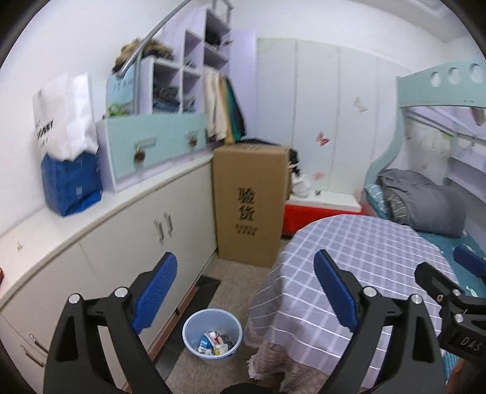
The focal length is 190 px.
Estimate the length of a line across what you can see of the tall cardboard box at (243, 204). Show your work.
Real span ~ 44.5 cm
Opposite edges: (215, 203), (284, 206)
Apparent span = sqrt((284 - 215)**2 + (206 - 203)**2) = 69 px
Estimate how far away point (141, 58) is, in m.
0.567
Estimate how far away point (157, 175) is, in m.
0.803
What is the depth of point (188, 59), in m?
0.968
